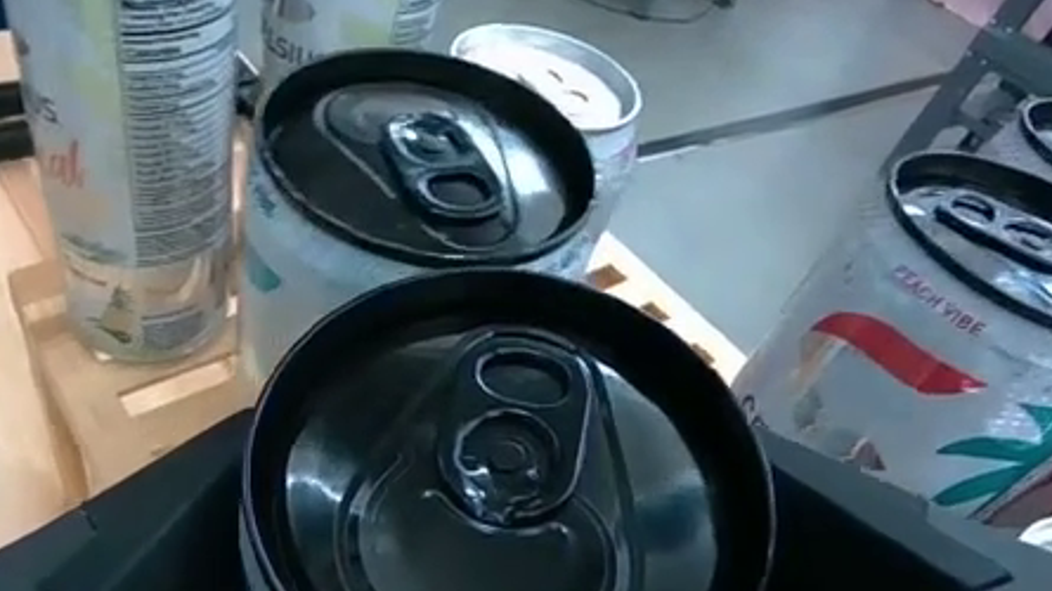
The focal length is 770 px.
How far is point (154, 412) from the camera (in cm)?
25.8
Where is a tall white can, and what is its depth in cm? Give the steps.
Position in the image: (131, 121)
Endpoints: (29, 130), (232, 130)
Apparent size = 232 − 29 = 203 px
Real size ≈ 5.4 cm
Depth = focal length × real size ÷ apparent size = 770 × 5.4 ÷ 203 = 20.5 cm
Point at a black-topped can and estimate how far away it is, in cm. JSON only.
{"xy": [502, 485], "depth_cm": 8.2}
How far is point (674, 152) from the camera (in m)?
2.432
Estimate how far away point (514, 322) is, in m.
0.097
